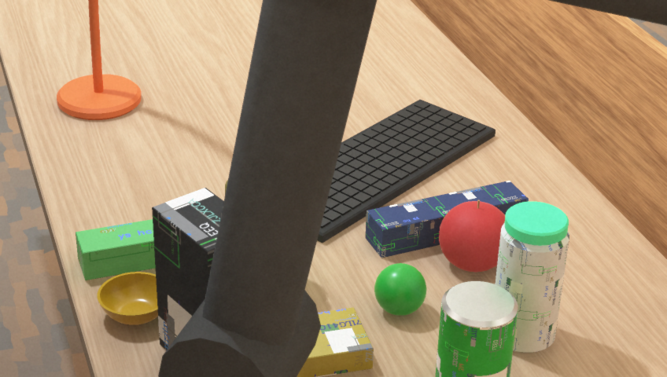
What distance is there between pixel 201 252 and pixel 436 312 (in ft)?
1.056

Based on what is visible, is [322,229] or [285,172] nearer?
[285,172]

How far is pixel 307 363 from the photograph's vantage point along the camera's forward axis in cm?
130.6

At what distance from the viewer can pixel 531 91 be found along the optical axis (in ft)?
6.608

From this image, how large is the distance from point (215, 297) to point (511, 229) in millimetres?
350

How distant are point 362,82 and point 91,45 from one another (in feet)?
1.300

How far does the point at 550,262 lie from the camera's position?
4.257ft

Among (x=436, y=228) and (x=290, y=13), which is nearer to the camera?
(x=290, y=13)

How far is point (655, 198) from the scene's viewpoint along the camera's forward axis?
5.624ft

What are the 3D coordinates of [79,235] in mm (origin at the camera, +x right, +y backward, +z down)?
(-287, -1464, 53)

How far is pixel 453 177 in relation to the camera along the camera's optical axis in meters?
1.670

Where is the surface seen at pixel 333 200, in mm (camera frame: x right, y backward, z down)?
(0, -1581, 15)

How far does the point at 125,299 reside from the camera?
4.645 feet

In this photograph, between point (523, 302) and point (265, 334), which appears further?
point (523, 302)

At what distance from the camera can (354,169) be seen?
1.648m

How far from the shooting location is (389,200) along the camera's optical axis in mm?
1611

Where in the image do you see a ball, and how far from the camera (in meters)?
[400, 289], 1.378 meters

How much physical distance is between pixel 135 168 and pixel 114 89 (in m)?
0.197

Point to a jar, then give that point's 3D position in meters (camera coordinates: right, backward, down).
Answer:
(533,270), at (0.201, -1.300, 0.083)
